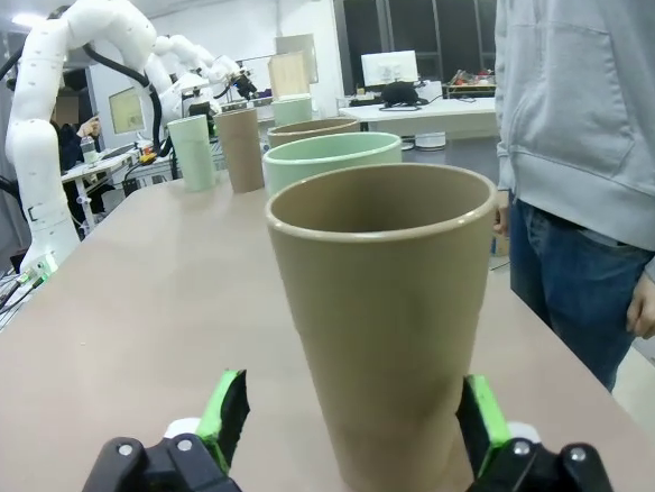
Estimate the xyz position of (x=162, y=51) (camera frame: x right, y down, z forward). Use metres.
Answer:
(-0.968, -1.145, 2.037)

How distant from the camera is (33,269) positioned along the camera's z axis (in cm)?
78.8

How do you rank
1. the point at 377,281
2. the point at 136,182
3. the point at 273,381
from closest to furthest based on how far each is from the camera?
1. the point at 377,281
2. the point at 273,381
3. the point at 136,182

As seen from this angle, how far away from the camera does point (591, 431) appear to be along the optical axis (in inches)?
7.82

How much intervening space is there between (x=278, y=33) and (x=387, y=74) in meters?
1.903

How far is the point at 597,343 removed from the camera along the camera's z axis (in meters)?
0.525

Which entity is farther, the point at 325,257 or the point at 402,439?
the point at 402,439

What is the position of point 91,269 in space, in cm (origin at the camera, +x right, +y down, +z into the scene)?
(-36.7, 3.4, 55.2)

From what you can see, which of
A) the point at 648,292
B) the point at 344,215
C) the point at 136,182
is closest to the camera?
the point at 344,215

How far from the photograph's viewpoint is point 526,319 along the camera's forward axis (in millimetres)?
320

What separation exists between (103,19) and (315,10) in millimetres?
5577

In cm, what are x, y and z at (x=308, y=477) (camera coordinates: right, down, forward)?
(-1.1, 13.8, 21.2)

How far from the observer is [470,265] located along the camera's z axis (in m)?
0.130

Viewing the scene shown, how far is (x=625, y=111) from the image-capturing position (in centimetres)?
38.4

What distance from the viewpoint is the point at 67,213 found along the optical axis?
0.834 m

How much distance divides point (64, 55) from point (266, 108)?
1.901m

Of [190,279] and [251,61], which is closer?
[190,279]

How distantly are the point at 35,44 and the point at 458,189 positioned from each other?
106.7 centimetres

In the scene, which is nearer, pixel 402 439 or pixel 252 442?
pixel 402 439

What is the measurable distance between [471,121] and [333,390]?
1.897m

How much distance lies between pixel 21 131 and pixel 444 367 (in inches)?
38.12

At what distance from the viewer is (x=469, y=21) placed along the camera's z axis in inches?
233.22

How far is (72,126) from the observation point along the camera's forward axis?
252.7 cm
